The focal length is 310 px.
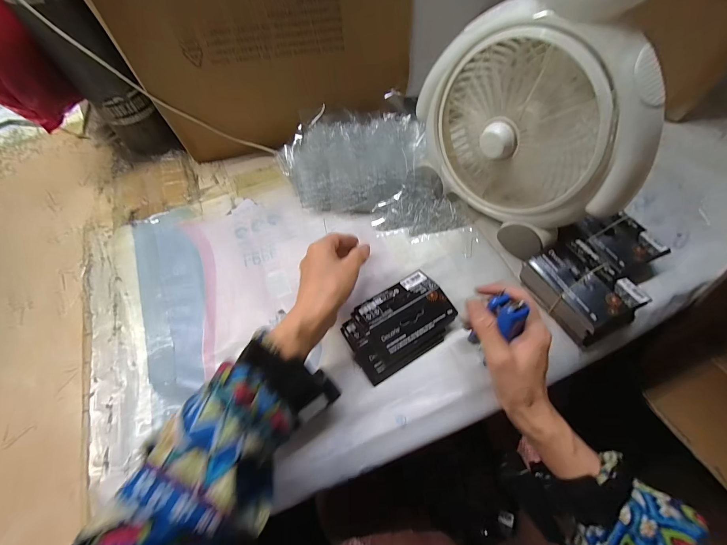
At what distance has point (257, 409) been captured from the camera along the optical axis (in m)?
0.22

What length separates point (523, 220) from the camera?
380 mm

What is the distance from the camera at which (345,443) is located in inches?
11.93

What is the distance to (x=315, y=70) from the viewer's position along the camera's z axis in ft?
1.42

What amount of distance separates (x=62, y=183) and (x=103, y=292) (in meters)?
0.26

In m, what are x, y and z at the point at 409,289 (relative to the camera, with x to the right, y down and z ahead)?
(0.057, 0.021, 0.376)

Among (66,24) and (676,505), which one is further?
(66,24)

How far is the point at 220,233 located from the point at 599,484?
50.6cm

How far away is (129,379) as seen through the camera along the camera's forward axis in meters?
0.36

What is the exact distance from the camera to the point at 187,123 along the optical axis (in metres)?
0.45

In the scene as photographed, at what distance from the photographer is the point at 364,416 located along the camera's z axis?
0.32 metres

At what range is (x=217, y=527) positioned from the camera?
0.18 m

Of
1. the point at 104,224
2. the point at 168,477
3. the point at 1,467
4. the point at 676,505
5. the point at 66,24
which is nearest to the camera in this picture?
the point at 168,477

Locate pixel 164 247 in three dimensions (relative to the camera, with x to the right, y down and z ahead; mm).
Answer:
(-284, -36, 435)

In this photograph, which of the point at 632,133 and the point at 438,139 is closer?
the point at 632,133

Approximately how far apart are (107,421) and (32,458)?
8.2 cm

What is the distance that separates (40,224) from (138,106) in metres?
0.24

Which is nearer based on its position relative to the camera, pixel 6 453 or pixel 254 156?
pixel 6 453

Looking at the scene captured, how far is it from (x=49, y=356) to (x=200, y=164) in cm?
33.7

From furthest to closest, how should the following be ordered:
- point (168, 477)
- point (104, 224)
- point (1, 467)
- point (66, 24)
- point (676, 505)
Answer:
point (104, 224), point (66, 24), point (1, 467), point (676, 505), point (168, 477)

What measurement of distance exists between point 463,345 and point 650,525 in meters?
0.20

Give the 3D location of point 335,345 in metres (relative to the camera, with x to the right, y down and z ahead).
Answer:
(-0.034, 0.088, 0.368)

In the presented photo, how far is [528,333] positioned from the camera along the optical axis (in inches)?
11.05
